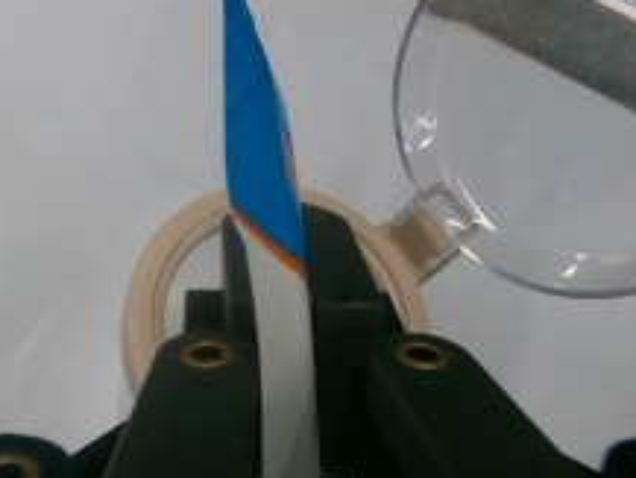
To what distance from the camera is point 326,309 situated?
8.6 cm

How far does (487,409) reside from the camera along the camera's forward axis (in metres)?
0.070

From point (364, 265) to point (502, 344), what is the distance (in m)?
0.207

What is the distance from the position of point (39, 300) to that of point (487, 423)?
0.686 ft

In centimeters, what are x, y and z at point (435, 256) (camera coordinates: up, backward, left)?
(-0.5, -17.8, -3.1)

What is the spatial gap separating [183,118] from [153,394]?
0.235 meters

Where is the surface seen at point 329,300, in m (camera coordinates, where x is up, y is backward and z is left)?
(-0.008, -0.087, -0.001)

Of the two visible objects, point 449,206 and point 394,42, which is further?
point 394,42

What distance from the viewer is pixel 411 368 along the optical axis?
0.077m

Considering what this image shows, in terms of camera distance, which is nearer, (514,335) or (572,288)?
(572,288)

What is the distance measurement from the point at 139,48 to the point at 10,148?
0.260 ft

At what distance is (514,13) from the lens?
148mm

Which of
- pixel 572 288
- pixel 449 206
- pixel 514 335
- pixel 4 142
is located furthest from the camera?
pixel 514 335

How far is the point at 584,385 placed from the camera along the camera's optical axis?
291 mm

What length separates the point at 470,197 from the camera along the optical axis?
0.167m

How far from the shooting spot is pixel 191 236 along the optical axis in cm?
16.3

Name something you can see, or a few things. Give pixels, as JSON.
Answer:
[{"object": "beige tape ring", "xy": [159, 274]}, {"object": "clear round plastic scoop", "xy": [599, 98]}]

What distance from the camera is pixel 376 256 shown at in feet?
0.580
